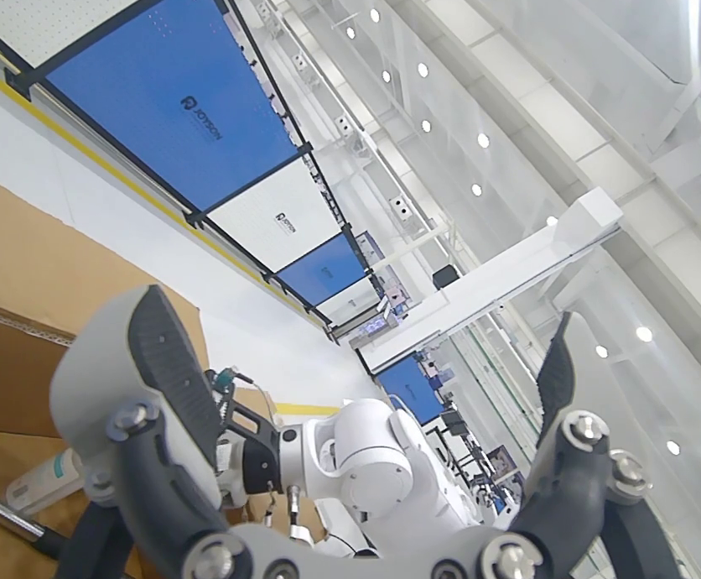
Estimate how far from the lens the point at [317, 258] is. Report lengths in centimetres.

Approx. 440.6 centimetres

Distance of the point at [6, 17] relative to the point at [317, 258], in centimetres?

Approx. 306.6 centimetres

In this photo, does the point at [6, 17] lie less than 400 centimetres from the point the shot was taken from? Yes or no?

Yes

